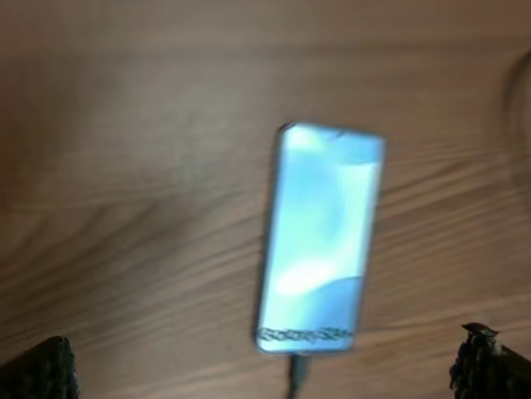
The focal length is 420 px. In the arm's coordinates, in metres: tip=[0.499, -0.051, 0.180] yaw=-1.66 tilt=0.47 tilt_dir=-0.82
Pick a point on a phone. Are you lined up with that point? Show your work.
Phone: pixel (331, 158)
Going straight down, the gripper lands at: (161, 233)
Error right in the picture: about 0.113 m
Error up in the picture: about 0.048 m
Picture right, in the arm's axes = (cos(yaw), sin(yaw)) = (cos(-1.66), sin(-1.66)) = (-0.089, -0.996)
Picture up, in the arm's axes = (-sin(yaw), cos(yaw)) = (0.996, -0.089)
Move = error right * picture right + error up * picture up = 0.113 * (-0.089, -0.996) + 0.048 * (0.996, -0.089) = (0.038, -0.117) m
Goal = tip + move = (0.499, -0.051) + (0.038, -0.117) = (0.537, -0.168) m
Length of the move = sqrt(0.038^2 + (-0.117)^2) = 0.123 m
Lined up (within 0.02 m)? 0.123 >= 0.02, so no
